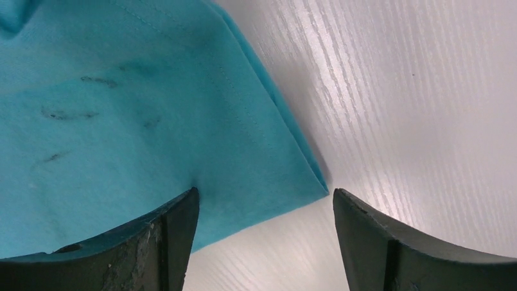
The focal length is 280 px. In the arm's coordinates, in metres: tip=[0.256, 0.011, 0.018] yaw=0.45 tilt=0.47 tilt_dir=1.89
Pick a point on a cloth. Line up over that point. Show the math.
Cloth: pixel (146, 115)
Going straight down, the gripper lands at: (264, 190)
Error right in the picture ≈ -0.056 m
Error up in the picture ≈ 0.044 m
Picture right, in the arm's axes = (cos(yaw), sin(yaw)) = (cos(0.45), sin(0.45)) = (0.900, 0.435)
Picture up, in the arm's axes = (-sin(yaw), cos(yaw)) = (-0.435, 0.900)
Move = error right × picture right + error up × picture up = -0.056 × (0.900, 0.435) + 0.044 × (-0.435, 0.900) = (-0.070, 0.015) m
New position = tip + move = (0.256, 0.011) + (-0.070, 0.015) = (0.186, 0.026) m
Length of the move = √((-0.070)² + 0.015²) = 0.072 m
Already lined up (within 0.02 m)? 0.072 ≥ 0.02, so no
